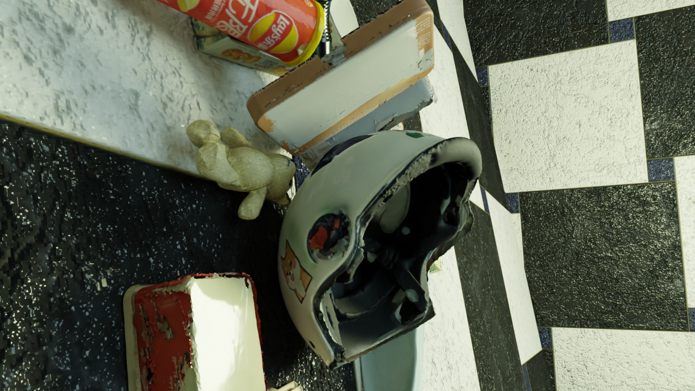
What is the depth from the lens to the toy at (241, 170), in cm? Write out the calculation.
Opposite edges: (186, 129), (291, 185)
True span parallel to the image plane: about 11.7 cm
Span in pixels = sqrt((291 - 186)^2 + (185 - 129)^2) = 119 px
Focal length: about 500 px
Depth = focal length * true span / span in pixels = 500 * 11.7 / 119 = 49.2 cm
